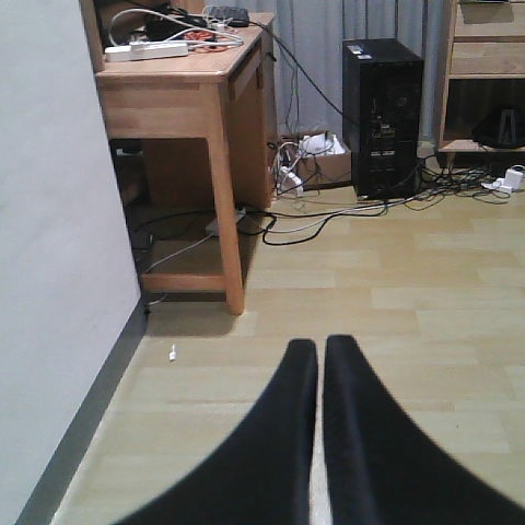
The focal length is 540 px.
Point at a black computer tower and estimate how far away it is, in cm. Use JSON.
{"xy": [383, 73], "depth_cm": 209.4}
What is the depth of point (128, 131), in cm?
139.5
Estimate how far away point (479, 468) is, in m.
1.164
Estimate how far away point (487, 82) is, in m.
2.748
